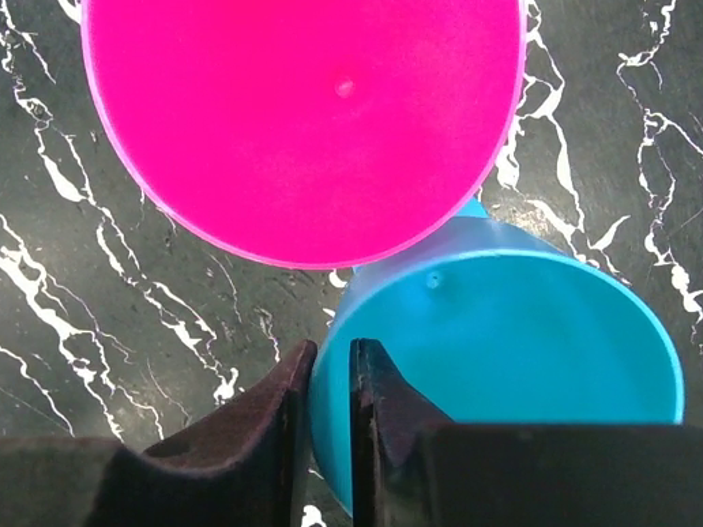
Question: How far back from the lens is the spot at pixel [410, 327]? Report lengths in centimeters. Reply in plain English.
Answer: I'd say 19.8 cm.

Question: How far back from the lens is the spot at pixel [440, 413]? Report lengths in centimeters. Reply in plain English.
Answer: I'd say 9.1 cm.

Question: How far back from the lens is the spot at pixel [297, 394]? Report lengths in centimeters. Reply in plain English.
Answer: I'd say 11.4 cm.

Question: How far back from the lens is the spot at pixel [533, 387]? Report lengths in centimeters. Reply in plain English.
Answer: I'd say 17.1 cm.

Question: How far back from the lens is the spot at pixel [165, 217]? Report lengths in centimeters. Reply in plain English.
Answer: I'd say 28.0 cm.

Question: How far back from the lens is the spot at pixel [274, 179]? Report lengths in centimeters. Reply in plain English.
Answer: I'd say 11.1 cm.

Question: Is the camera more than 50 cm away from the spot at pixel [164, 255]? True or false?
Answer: False.

